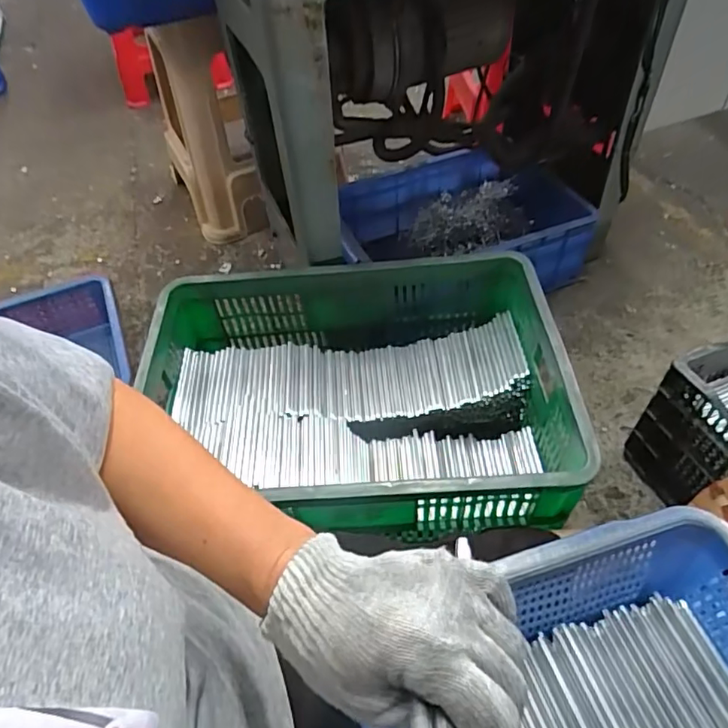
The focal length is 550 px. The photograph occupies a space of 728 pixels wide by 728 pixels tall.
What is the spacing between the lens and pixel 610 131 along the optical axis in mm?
1139

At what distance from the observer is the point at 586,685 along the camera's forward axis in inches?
19.77

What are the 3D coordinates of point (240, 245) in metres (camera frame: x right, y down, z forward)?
(-0.326, -0.312, 1.451)

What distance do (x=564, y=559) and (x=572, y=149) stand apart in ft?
3.272

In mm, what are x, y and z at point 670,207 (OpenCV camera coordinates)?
(783, -399, 1405)

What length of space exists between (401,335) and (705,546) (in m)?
0.659

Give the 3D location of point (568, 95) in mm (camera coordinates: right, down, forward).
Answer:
(382, -502, 1026)

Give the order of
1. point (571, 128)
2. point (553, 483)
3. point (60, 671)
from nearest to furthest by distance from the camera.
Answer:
point (60, 671) → point (553, 483) → point (571, 128)

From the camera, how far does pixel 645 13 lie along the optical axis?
2.971 feet

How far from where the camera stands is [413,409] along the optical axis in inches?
35.84

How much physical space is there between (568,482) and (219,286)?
637 millimetres

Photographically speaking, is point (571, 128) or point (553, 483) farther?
point (571, 128)

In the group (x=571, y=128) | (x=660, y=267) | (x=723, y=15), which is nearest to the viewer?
(x=723, y=15)

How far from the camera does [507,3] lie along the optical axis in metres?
0.831

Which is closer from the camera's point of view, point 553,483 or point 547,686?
point 547,686

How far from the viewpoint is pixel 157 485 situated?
0.297 meters

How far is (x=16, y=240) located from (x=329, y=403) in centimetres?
119.6

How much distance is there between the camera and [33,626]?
0.185m

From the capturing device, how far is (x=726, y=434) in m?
0.743

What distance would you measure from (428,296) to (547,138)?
47.7cm

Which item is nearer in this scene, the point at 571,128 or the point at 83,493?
the point at 83,493

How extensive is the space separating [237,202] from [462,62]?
703 mm

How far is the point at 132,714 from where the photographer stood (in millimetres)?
199
